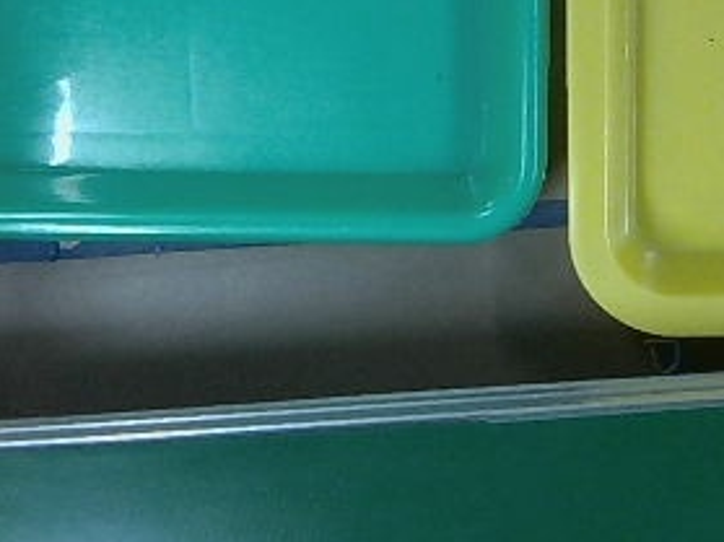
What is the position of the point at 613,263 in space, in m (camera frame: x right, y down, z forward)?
(0.085, -0.002, 0.402)

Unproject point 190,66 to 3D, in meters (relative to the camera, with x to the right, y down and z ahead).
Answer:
(-0.061, -0.074, 0.435)

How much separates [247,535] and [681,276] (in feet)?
0.554

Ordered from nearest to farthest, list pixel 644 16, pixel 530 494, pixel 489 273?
pixel 530 494 < pixel 644 16 < pixel 489 273

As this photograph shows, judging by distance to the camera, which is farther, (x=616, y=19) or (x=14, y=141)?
(x=14, y=141)

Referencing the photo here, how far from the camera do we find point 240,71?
1.421 feet

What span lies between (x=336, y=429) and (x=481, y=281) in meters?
0.088

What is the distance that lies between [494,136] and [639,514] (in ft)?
0.449

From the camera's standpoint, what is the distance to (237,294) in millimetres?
455

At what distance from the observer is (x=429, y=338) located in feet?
1.474

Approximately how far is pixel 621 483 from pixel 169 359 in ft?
0.589

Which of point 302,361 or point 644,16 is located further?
point 302,361

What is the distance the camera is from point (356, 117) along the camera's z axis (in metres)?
0.431

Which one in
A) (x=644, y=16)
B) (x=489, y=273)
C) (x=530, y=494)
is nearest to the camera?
(x=530, y=494)

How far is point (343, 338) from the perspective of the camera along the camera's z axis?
0.454 metres

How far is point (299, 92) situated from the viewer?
432mm

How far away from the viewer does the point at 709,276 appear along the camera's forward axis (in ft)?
1.351

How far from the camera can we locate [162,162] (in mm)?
445

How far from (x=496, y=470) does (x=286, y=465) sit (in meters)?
0.066

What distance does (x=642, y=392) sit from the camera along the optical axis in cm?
37.5

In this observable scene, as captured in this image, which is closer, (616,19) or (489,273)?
(616,19)

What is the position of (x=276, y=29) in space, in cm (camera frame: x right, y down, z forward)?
(-3.0, -8.6, 42.8)

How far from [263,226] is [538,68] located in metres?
0.109
